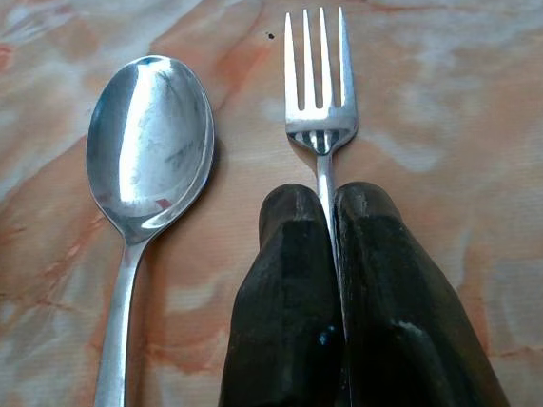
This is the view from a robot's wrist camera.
**Question:** Depth-wise, which is further back, the point at (x=21, y=404) or the fork at pixel (x=321, y=121)?
**Answer:** the fork at pixel (x=321, y=121)

**Question:** What is the distance between the point at (x=367, y=149) and the fork at pixel (x=321, y=121), measured point to point?
**Answer:** 19 mm

**Question:** Can you tell me which is farther away, the point at (x=64, y=64) or the point at (x=86, y=233)?
**Answer:** the point at (x=64, y=64)

**Question:** How much distance separates the camera from the point at (x=433, y=56)?
**Answer:** 126 mm

**Question:** Estimate the distance that separates the point at (x=147, y=299) and the point at (x=21, y=404).
**Answer:** 36 mm

**Question:** Tell me the distance between the camera and the point at (x=176, y=246).
**Answer:** 104 mm

**Question:** Tell me the distance between the camera and the point at (x=367, y=149).
**Answer:** 111 mm

**Question:** How far does the point at (x=147, y=299) lie from the point of view of this shot?
**Answer:** 97 mm

